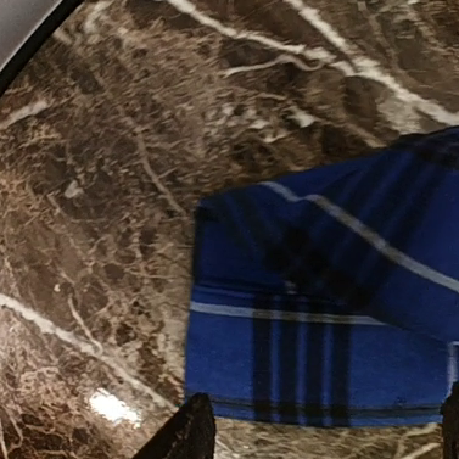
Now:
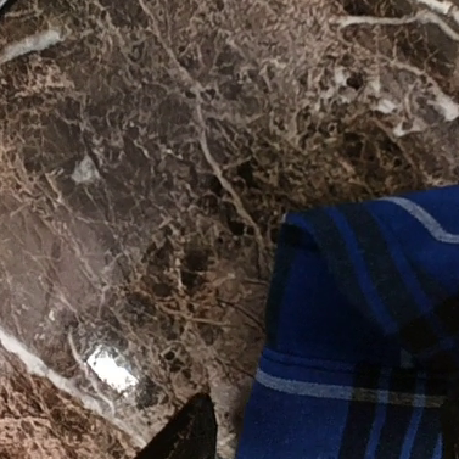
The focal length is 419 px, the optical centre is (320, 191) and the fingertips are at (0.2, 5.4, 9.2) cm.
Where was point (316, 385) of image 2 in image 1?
[228, 307]
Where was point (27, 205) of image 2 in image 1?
[36, 216]
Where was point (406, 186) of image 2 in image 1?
[277, 174]
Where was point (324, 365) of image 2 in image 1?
[233, 294]
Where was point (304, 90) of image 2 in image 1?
[205, 122]
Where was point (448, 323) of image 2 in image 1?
[293, 247]
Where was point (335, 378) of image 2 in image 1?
[241, 302]
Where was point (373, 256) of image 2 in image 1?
[247, 216]
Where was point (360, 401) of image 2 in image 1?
[260, 318]
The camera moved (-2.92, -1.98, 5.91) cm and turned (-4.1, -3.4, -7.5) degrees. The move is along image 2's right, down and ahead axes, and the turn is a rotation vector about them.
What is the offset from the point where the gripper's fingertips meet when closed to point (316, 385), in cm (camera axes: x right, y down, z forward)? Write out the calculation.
In image 1: (228, 307)
Lens distortion: noticeable, but triangulation still works here
Corrected for the turn = (228, 307) rotated by (4.1, 3.4, 7.5) degrees = (243, 263)
Disparity in y = 263 - 385 = -122 px
Pixels from centre = 263 - 191 = 72 px
Depth = (focal length × move down - pixels from centre × move ahead) / disparity = (419 × (-1.98) - 72 × 5.91) / (-122) = (-829.62 - 425.52) / (-122) = -1255.14 / (-122) = 10.3 cm
Right of the camera ≈ -0.1 cm
Down from the camera ≈ 5.1 cm
Offset = (right, down, depth) - fingertips = (-0.1, 5.1, 10.3) - (0.2, 5.4, 9.2) = (-0.3, -0.3, 1.1) cm
Between the fingers? maybe
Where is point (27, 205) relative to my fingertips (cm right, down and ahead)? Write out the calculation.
In image 1: (36, 216)
Lens distortion: too large to triangulate
Depth ≈ 9.9 cm
Right of the camera ≈ -8.4 cm
Down from the camera ≈ 0.4 cm
Offset = (right, down, depth) - fingertips = (-8.4, 0.4, 9.9) - (0.2, 5.4, 9.2) = (-8.6, -5.0, 0.7) cm
Between the fingers? no
